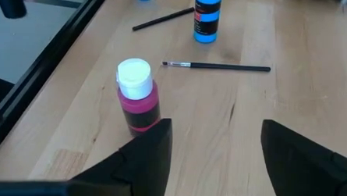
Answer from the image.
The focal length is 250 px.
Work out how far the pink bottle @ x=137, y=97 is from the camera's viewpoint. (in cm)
I'd say 20.6 cm.
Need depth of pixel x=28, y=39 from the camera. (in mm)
Maybe 1609 mm.
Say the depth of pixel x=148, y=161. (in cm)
Looks like 7.3 cm.
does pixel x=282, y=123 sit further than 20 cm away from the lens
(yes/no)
yes
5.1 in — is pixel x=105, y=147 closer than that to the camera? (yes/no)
no
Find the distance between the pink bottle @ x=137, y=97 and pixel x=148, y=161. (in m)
Best guess: 0.136 m.
